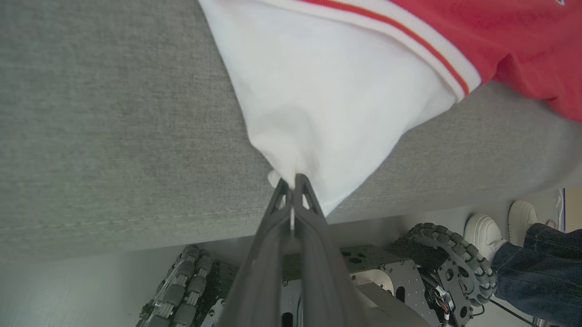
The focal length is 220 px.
The camera sees the surface at (134, 151) at a depth of 0.094 m.
From the viewpoint of this photo, the jersey @ (345, 113) is 0.110 m away.
The distance between the lens and the surface at (51, 224) is 0.095 m.
Of the two, the surface at (516, 209) and the surface at (224, 123), the one nearest the camera is the surface at (224, 123).
The z-distance from the camera to the surface at (136, 186) is 0.100 m.
The distance from the camera to the surface at (149, 181) is 0.101 m.
distance from the surface at (136, 186) to the surface at (258, 95) is roughly 0.069 m
